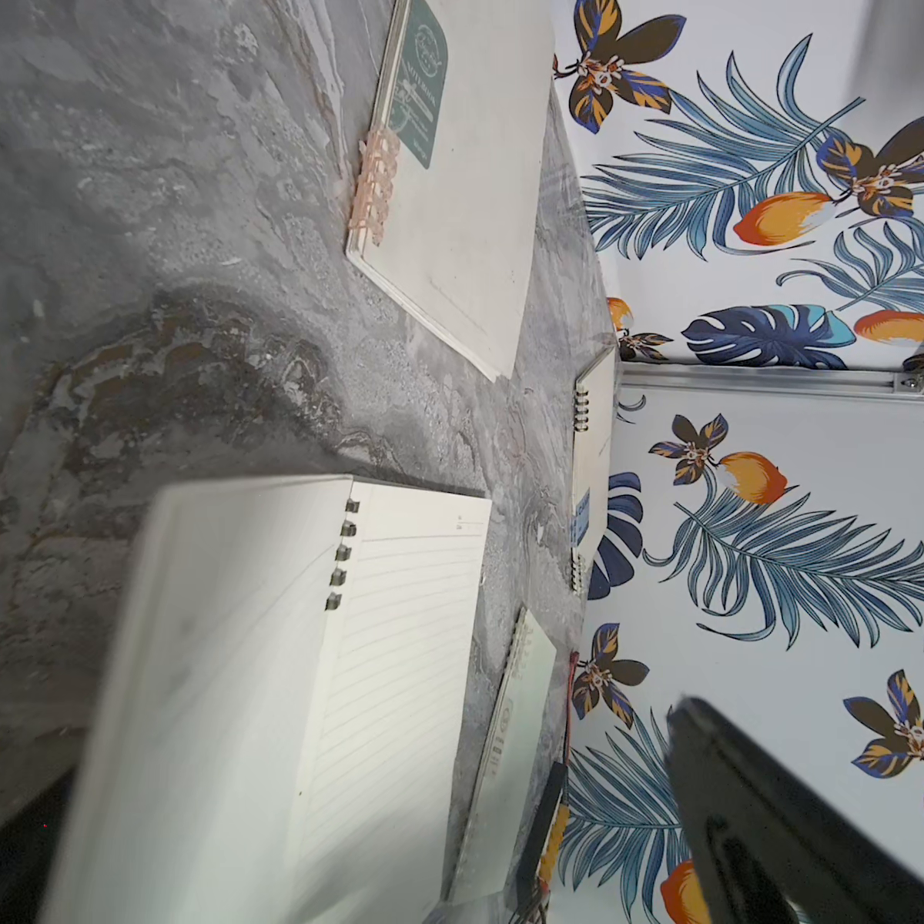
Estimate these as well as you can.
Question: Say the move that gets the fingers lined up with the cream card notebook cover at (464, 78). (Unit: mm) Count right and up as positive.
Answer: (+20, +125)

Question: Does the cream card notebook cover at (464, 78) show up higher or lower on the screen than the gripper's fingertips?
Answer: higher

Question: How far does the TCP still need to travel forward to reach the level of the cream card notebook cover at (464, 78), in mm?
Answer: 282

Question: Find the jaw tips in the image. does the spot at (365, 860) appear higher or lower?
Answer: lower

